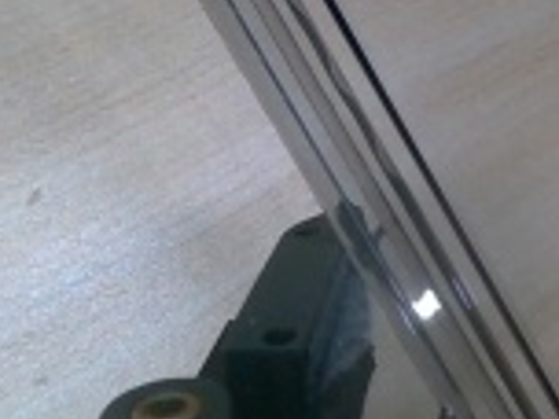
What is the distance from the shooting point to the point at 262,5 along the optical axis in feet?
0.358

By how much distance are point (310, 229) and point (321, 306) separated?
0.063 feet

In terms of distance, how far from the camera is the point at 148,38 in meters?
0.126

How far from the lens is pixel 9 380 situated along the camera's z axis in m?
0.106

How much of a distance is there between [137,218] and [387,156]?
0.036 meters

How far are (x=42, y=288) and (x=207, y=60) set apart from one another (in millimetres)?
39

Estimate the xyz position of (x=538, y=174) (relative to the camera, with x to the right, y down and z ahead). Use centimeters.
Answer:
(4.5, -0.6, 13.2)

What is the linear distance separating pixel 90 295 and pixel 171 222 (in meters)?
0.015

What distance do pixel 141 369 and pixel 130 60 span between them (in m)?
0.046

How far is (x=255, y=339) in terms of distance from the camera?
7.1 cm

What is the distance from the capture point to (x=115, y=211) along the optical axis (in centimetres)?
11.6

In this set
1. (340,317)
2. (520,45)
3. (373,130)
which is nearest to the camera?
(340,317)

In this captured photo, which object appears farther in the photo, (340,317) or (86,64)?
(86,64)

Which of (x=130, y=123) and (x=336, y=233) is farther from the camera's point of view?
(x=130, y=123)

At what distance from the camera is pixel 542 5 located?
14.5cm

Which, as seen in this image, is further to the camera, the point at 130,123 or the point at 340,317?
the point at 130,123

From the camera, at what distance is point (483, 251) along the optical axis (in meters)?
0.125

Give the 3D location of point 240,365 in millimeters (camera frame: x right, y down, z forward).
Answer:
(-3, 13, 70)

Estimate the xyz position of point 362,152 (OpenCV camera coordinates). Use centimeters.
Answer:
(1.1, -0.8, 10.7)

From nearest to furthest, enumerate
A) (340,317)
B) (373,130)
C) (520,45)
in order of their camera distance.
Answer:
(340,317) < (373,130) < (520,45)

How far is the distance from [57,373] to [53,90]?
0.040 metres

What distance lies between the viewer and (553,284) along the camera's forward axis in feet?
0.411

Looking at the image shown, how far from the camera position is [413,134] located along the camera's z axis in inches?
5.11
